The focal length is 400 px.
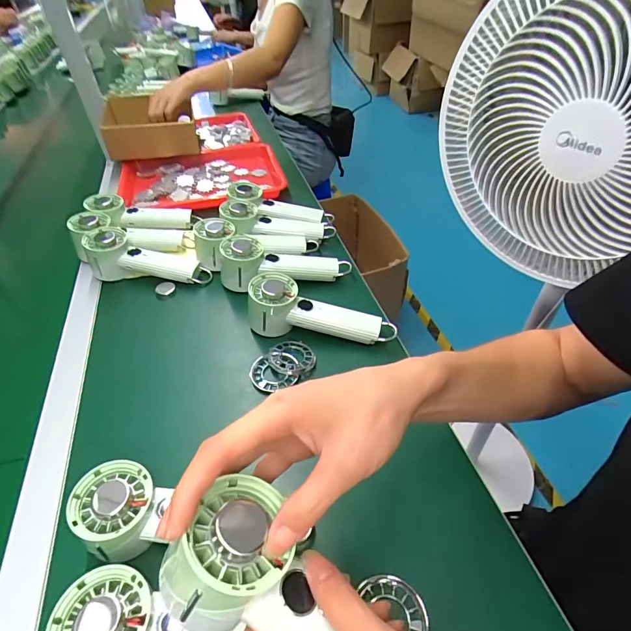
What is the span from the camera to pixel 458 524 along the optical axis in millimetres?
353

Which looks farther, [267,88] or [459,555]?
[267,88]

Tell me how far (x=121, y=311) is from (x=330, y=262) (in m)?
0.320

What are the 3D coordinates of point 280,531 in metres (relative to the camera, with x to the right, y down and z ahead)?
(-0.019, 0.115, 0.211)

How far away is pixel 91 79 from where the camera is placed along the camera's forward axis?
886mm

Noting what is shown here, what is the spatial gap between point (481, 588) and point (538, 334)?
22.6 cm

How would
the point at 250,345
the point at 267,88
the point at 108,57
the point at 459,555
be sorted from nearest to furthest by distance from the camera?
1. the point at 459,555
2. the point at 250,345
3. the point at 267,88
4. the point at 108,57

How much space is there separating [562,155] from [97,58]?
188.4 centimetres

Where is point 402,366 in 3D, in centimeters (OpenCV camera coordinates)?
(5.7, 3.4, 26.2)

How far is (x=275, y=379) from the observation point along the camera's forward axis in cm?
47.7

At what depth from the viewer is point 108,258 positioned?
1.943 feet

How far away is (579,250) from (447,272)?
132.8cm

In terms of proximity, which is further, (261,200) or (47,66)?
(47,66)

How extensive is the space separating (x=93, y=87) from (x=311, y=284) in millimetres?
726

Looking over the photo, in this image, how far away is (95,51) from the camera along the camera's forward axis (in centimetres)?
160.3

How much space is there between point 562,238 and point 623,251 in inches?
2.47

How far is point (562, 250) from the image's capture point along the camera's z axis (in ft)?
1.539

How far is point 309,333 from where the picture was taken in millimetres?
514

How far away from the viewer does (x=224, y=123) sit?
3.638 feet

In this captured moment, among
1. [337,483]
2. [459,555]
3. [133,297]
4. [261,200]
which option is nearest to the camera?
[337,483]

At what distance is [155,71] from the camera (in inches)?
54.63

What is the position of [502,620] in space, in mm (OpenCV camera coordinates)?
(143, 234, 304)

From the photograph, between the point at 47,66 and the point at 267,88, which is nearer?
the point at 267,88
